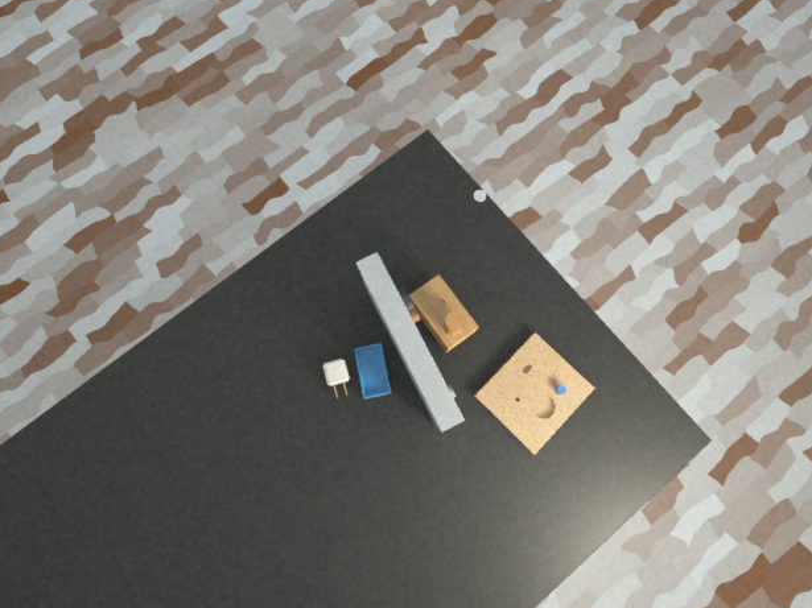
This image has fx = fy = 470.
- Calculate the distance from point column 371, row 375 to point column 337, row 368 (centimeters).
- 4.6 cm.
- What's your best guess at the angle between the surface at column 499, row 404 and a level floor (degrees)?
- 0°.
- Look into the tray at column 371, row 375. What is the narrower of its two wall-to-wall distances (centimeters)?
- 3.1 cm.
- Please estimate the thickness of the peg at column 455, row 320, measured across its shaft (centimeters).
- 2.3 cm.
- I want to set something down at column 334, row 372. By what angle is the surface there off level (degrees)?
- 1°.
